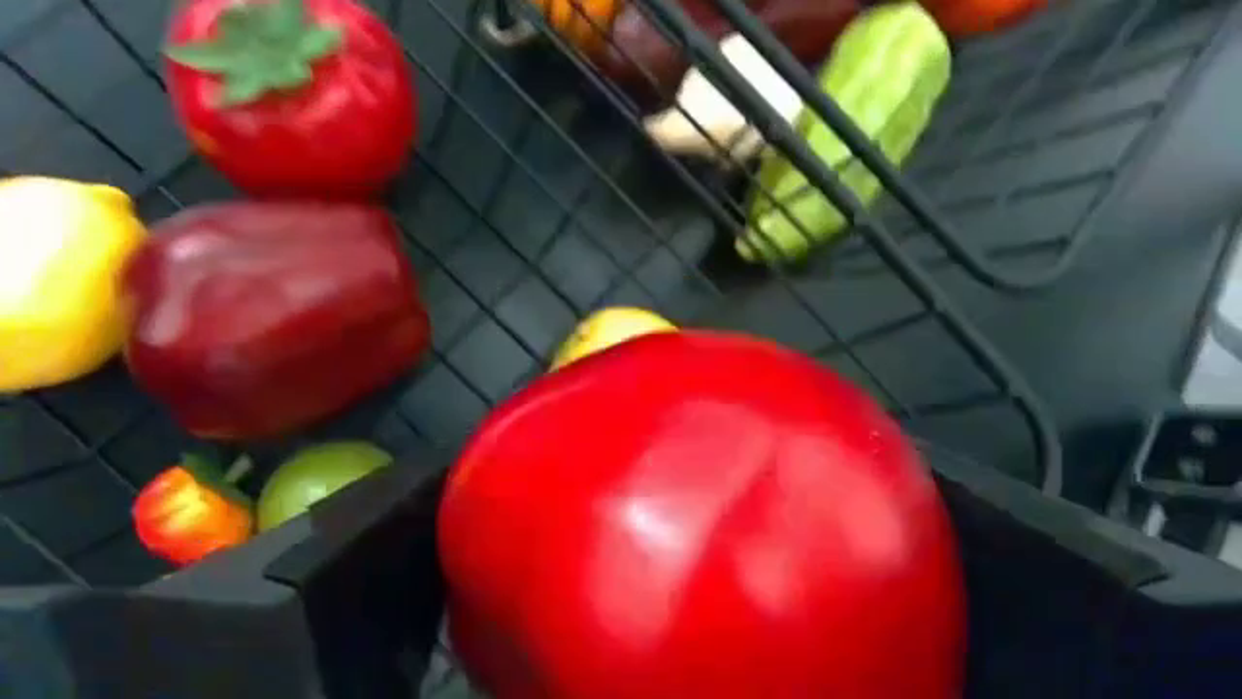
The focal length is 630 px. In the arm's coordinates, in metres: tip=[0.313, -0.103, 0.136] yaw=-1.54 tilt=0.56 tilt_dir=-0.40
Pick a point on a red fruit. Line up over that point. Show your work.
Red fruit: pixel (701, 550)
Spot straight below the gripper: (683, 464)
Error right in the picture ~ -0.014 m (as if seen from straight overhead; perspective puts the point's pixel right of the landing spot)
Error up in the picture ~ -0.008 m
Picture right, in the arm's axes = (cos(yaw), sin(yaw)) = (cos(-1.54), sin(-1.54)) = (0.031, -1.000)
Picture up, in the arm's axes = (-sin(yaw), cos(yaw)) = (1.000, 0.031)
Move = error right * picture right + error up * picture up = -0.014 * (0.031, -1.000) + (-0.008) * (1.000, 0.031) = (-0.008, 0.014) m
Target = tip + move = (0.313, -0.103) + (-0.008, 0.014) = (0.305, -0.089) m
Length of the move = sqrt((-0.008)**2 + 0.014**2) = 0.016 m
Already lined up (within 0.02 m)? 0.016 < 0.02, so yes
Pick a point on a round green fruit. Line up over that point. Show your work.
Round green fruit: pixel (325, 466)
Spot straight below the gripper: (683, 464)
Error right in the picture ~ -0.076 m
Error up in the picture ~ -0.002 m
Picture right, in the arm's axes = (cos(yaw), sin(yaw)) = (cos(-1.54), sin(-1.54)) = (0.031, -1.000)
Picture up, in the arm's axes = (-sin(yaw), cos(yaw)) = (1.000, 0.031)
Move = error right * picture right + error up * picture up = -0.076 * (0.031, -1.000) + (-0.002) * (1.000, 0.031) = (-0.004, 0.076) m
Target = tip + move = (0.313, -0.103) + (-0.004, 0.076) = (0.309, -0.027) m
Length of the move = sqrt((-0.004)**2 + 0.076**2) = 0.076 m
Already lined up (within 0.02 m)? 0.076 >= 0.02, so no
